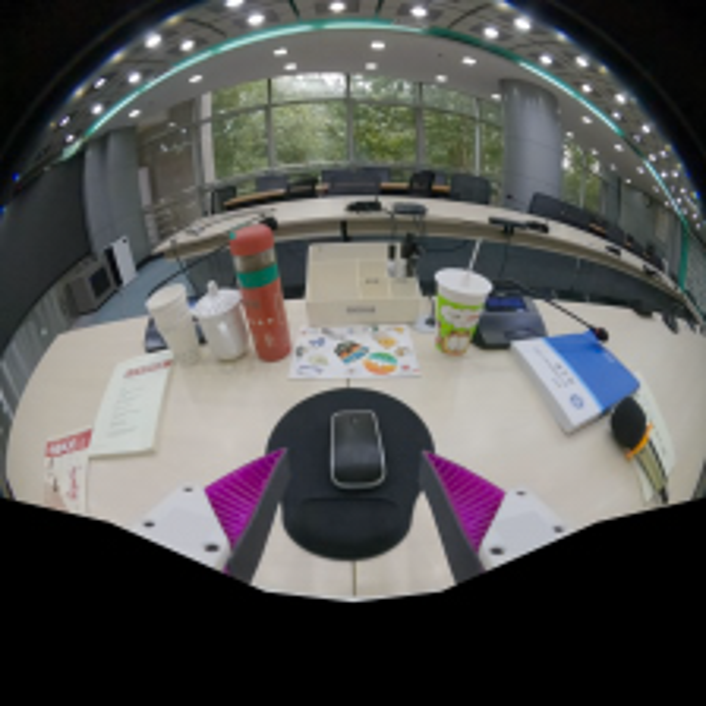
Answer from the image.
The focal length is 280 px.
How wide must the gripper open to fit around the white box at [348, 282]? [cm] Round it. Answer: 22 cm
